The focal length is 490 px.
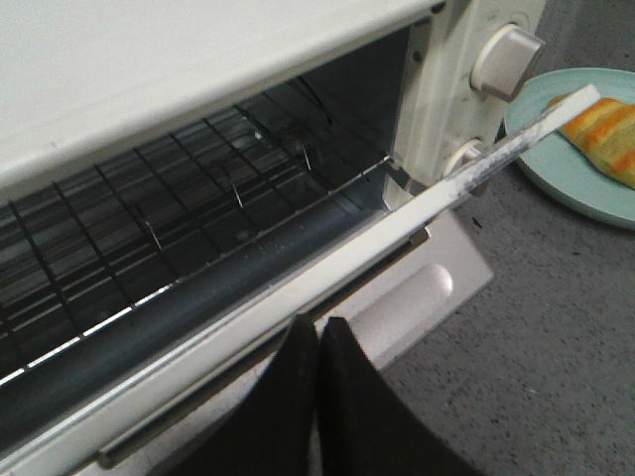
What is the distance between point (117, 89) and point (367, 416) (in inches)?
3.47

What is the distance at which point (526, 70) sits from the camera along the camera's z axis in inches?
9.18

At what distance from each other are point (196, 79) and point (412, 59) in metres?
0.136

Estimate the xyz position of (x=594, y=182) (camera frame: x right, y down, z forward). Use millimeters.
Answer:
(196, -25, 350)

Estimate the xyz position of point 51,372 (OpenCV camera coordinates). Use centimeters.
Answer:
(-12.4, 7.2, 23.0)

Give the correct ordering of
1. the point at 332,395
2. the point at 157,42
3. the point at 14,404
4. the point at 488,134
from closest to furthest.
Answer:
the point at 332,395
the point at 157,42
the point at 14,404
the point at 488,134

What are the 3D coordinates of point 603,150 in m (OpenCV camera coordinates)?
(0.202, -0.048, 0.349)

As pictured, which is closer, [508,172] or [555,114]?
[555,114]

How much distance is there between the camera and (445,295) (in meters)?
0.247

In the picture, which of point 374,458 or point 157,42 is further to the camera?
point 157,42

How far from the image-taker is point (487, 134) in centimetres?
26.9

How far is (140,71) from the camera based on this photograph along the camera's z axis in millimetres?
115

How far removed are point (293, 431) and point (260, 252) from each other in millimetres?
213

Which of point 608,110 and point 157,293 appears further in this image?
point 608,110

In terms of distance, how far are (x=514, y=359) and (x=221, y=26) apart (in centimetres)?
23.6

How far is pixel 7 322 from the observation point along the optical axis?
0.245 m

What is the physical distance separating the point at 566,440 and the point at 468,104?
0.577ft

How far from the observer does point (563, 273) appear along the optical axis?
307 millimetres

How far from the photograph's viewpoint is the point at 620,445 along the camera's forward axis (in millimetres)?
248

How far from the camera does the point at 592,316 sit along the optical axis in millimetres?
290

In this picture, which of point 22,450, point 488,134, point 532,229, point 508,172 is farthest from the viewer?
point 508,172

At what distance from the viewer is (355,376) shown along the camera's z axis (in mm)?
86

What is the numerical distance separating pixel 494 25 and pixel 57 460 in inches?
9.32
